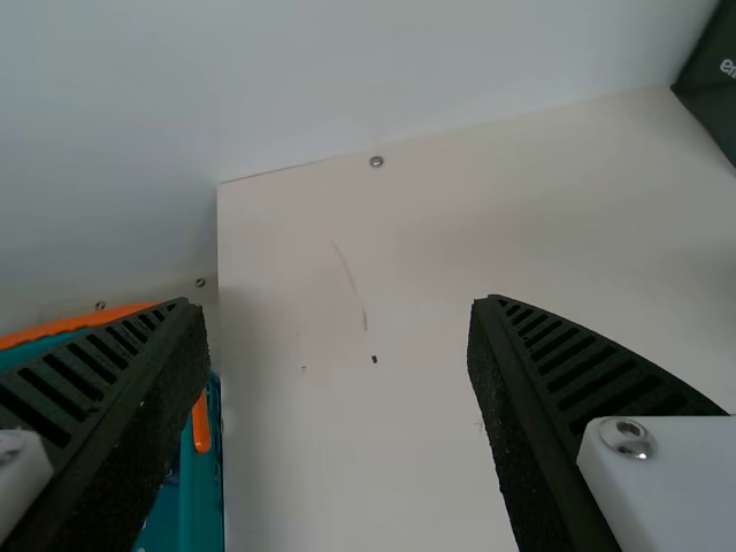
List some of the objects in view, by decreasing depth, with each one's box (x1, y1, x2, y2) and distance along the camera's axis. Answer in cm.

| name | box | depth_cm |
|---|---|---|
| orange plastic object | [0, 301, 155, 350] | 37.3 |
| orange plastic object | [191, 391, 210, 453] | 29.4 |

